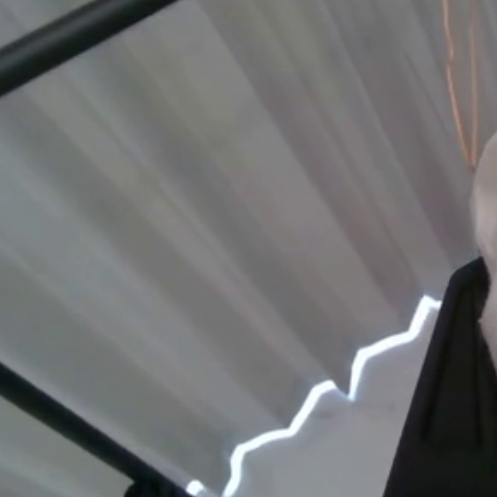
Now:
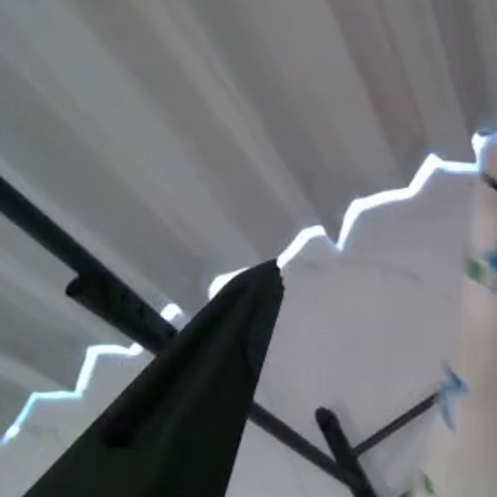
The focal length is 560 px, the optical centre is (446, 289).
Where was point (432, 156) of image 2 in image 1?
[426, 298]
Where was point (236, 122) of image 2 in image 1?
[243, 301]
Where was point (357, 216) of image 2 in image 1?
[364, 364]
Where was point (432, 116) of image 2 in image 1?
[418, 264]
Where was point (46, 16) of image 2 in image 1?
[77, 246]
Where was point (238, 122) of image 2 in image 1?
[245, 301]
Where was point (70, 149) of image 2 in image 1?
[97, 352]
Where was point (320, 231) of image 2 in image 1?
[330, 385]
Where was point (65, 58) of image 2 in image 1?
[92, 277]
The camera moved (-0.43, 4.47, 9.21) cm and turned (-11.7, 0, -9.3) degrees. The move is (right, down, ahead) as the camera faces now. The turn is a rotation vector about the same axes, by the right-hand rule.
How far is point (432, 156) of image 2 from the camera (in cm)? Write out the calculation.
Same point in image 1: (426, 298)
Lens distortion: small
Without the rotation = (426, 298) rotated by (11.7, 0, 9.3) degrees = (434, 179)
Shift in y = 179 − 156 = 23 px
Pixels from centre = 179 − 289 = -110 px
Depth = (focal length × move down − pixels from centre × move ahead) / shift = (560 × 4.47 − (-110) × 9.21) / 23 = (2503.2 − (-1013.1)) / 23 = 3516.3 / 23 = 152.9 cm
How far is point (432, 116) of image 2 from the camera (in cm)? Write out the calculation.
Same point in image 1: (418, 264)
Lens distortion: small
Without the rotation = (418, 264) rotated by (11.7, 0, 9.3) degrees = (431, 143)
Shift in y = 143 − 116 = 27 px
Pixels from centre = 143 − 289 = -146 px
Depth = (focal length × move down − pixels from centre × move ahead) / shift = (560 × 4.47 − (-146) × 9.21) / 27 = (2503.2 − (-1344.66)) / 27 = 3847.86 / 27 = 142.5 cm
